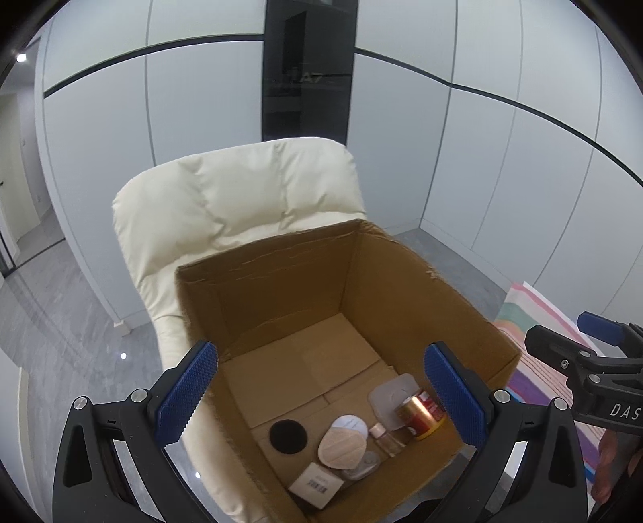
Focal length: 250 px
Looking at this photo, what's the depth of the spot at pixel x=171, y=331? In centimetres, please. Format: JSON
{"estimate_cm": 32.2}

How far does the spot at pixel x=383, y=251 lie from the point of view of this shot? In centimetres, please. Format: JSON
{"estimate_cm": 34.9}

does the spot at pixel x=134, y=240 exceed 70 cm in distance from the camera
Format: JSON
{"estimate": false}

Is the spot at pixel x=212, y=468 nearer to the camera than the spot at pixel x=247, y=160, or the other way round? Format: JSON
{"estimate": "spot at pixel x=212, y=468"}

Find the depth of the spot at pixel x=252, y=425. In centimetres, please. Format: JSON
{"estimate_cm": 30.9}

